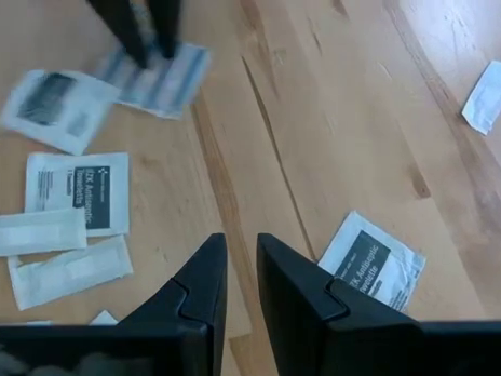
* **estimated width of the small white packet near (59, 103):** 0.058 metres.
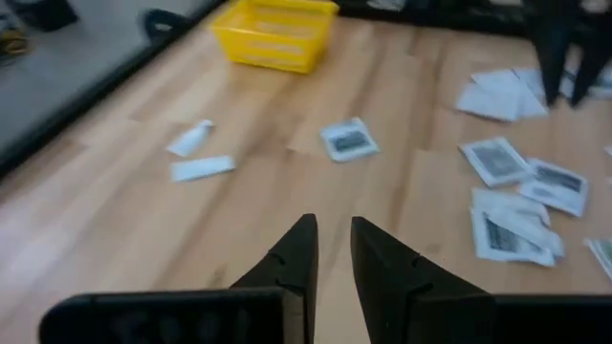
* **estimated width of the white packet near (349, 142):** 0.051 metres.
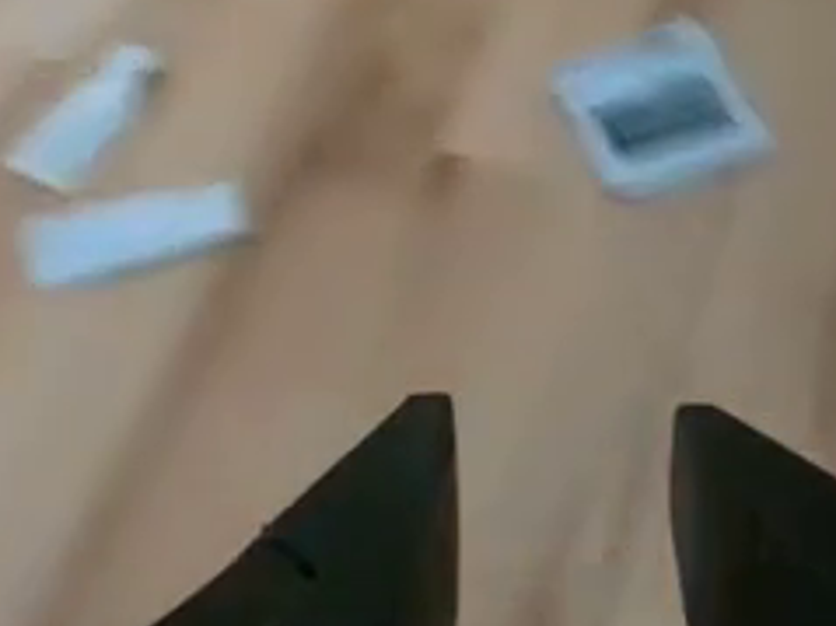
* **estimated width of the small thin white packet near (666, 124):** 0.051 metres.
